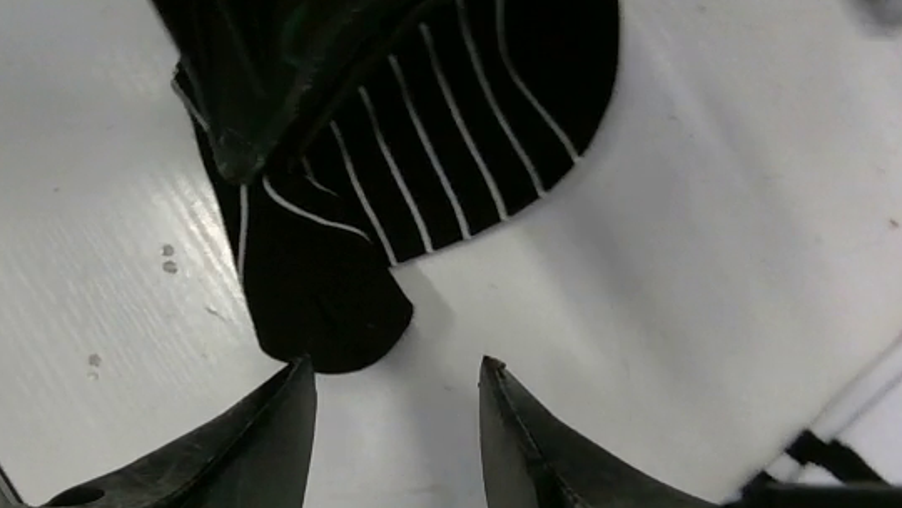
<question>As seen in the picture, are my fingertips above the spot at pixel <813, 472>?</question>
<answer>yes</answer>
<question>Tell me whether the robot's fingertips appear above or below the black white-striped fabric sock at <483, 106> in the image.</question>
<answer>below</answer>
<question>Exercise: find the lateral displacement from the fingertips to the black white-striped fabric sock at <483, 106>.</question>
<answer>right 2.4 centimeters</answer>
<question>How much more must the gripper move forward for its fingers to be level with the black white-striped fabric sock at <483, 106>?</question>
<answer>roughly 9.0 centimeters</answer>
